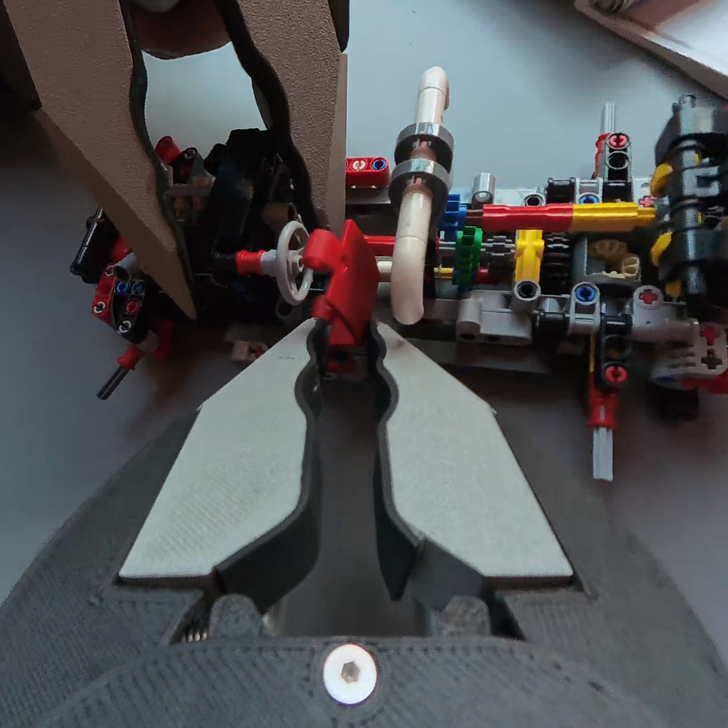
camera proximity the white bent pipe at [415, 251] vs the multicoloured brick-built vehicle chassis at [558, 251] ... white bent pipe
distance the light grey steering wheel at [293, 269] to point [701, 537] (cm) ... 14.0
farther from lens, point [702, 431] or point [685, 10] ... point [685, 10]
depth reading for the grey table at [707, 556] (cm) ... 12.8
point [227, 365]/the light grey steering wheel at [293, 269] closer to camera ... light grey steering wheel at [293, 269]
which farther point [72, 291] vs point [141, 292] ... point [72, 291]
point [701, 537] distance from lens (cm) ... 13.0
